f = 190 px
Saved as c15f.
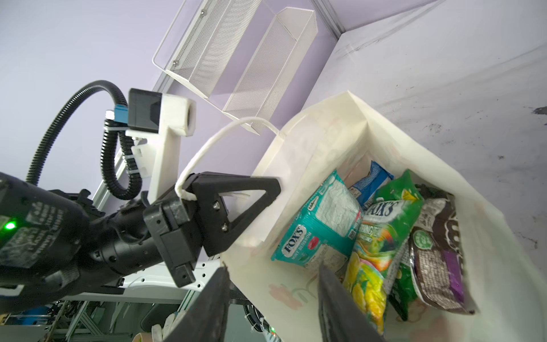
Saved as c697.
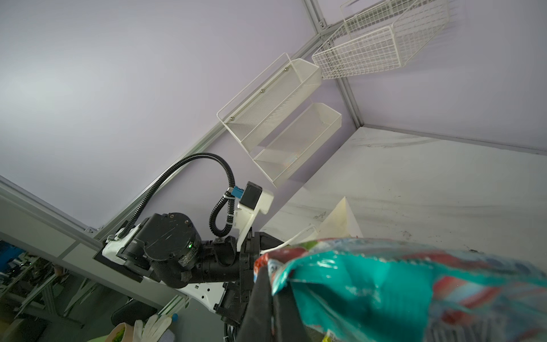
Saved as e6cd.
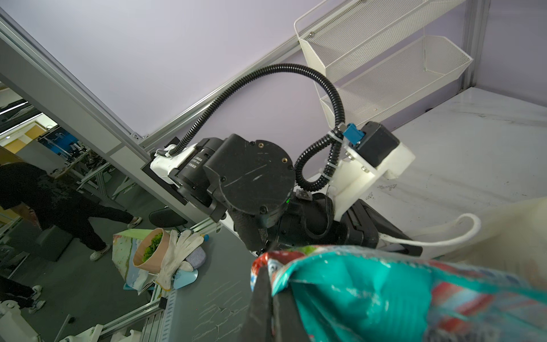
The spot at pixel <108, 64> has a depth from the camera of 46.5 centimeters.
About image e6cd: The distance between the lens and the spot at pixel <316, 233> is 18.9 centimeters.
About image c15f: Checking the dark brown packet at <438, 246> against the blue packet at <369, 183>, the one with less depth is the dark brown packet.
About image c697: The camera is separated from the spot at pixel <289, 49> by 68.7 centimeters.
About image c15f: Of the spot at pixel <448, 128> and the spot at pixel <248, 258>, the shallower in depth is the spot at pixel <248, 258>.
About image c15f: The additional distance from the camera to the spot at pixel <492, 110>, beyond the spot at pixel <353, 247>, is 8.7 centimeters.
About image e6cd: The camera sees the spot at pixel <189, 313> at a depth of 58.8 centimeters.
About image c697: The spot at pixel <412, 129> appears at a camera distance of 69.1 centimeters.
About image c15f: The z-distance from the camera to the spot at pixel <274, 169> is 19.0 centimeters.
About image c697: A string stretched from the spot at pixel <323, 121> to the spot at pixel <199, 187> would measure 53.6 centimeters.
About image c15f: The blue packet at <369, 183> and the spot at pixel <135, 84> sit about 56.0 centimeters from each other.
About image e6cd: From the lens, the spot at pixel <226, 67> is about 50.9 centimeters away.
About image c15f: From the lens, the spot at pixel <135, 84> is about 47.8 centimeters away.
